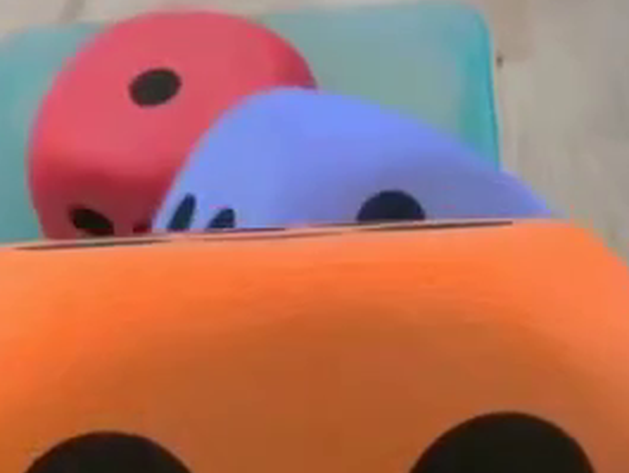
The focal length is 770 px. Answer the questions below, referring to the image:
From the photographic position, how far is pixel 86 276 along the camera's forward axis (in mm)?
65

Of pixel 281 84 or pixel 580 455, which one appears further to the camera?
pixel 281 84

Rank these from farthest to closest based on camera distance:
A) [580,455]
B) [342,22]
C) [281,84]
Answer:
[342,22]
[281,84]
[580,455]

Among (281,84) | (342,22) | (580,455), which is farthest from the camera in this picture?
(342,22)

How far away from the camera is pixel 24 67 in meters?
0.303

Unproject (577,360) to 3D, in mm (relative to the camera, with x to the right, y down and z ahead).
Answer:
(22, 11, 69)

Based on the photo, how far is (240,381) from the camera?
0.207 feet

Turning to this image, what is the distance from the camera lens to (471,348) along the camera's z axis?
6.7cm

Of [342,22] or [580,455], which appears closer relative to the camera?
[580,455]

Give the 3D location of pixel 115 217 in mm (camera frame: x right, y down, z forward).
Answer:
(-60, -6, 224)

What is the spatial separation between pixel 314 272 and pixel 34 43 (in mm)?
280

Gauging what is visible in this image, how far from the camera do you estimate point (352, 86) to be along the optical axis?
0.908ft

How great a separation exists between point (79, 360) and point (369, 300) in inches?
0.98

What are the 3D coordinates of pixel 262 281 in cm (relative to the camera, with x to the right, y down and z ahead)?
(-0.5, 0.4, 6.6)

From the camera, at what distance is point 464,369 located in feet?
0.219

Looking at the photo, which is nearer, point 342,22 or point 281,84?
point 281,84

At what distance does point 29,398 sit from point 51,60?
0.278 m

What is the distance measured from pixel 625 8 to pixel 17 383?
363mm

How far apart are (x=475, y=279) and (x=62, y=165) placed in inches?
7.07

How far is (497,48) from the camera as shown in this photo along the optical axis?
35.9 centimetres

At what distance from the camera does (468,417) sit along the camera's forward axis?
6.6 cm

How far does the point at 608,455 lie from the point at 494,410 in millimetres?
10

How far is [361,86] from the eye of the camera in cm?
27.6
